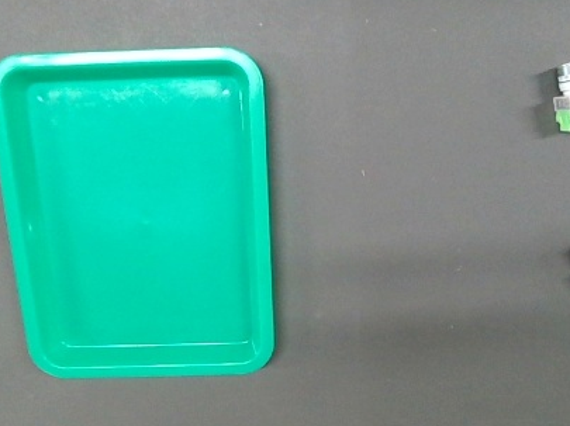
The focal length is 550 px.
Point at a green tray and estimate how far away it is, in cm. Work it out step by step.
Position in the image: (131, 152)
Edges: (124, 52), (137, 375)
Size in pixels = sqrt((137 - 124)^2 + (375 - 52)^2) = 323 px
Real size: about 33.3 cm
Distance = focal length * real size / size in pixels = 550 * 33.3 / 323 = 56.7 cm
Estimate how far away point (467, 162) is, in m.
0.56
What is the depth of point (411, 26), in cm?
52.4
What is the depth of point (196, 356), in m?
0.60
